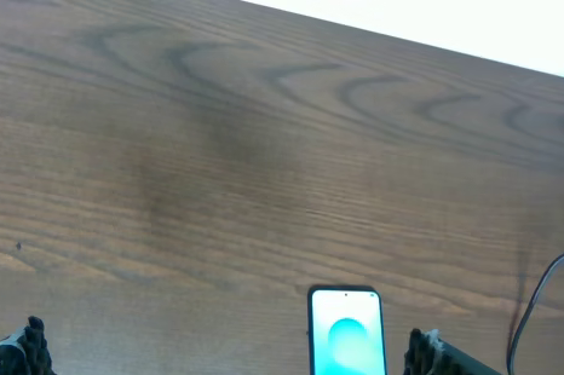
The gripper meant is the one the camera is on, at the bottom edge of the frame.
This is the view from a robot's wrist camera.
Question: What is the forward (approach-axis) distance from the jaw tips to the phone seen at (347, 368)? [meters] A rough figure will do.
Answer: 0.20

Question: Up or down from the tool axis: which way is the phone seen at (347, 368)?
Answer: down

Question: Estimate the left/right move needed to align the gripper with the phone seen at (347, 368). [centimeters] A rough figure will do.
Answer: 11 right

